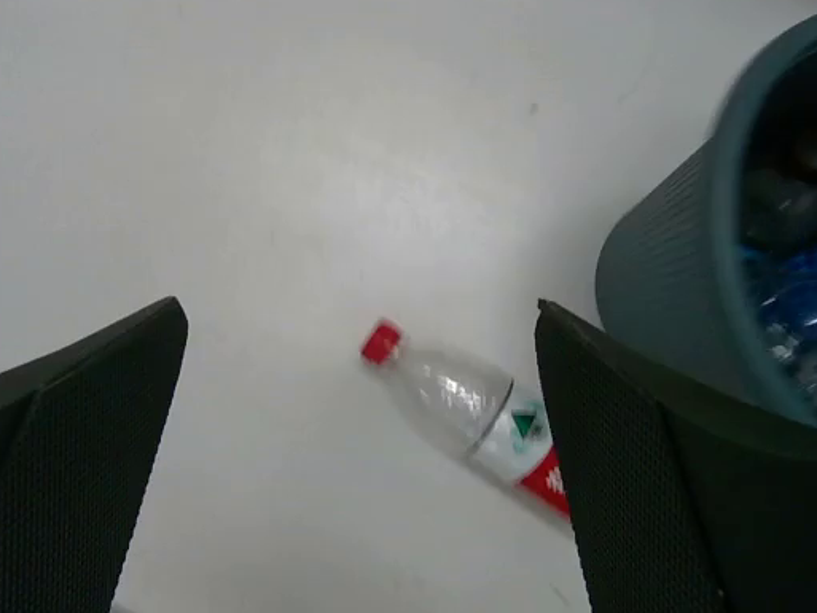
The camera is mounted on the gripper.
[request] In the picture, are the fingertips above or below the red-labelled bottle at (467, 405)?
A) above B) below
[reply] A
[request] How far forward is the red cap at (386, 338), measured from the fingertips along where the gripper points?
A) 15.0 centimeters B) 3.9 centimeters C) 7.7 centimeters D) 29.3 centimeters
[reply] A
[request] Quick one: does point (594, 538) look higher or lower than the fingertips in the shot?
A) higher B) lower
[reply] B
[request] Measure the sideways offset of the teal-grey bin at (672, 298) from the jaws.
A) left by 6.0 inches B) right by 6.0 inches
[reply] B
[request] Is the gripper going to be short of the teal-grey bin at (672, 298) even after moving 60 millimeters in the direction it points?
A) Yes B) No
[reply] A
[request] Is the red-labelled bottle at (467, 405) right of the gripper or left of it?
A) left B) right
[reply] B
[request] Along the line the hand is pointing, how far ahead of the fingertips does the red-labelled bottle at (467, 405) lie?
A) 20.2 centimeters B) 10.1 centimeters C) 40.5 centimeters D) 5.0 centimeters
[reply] B
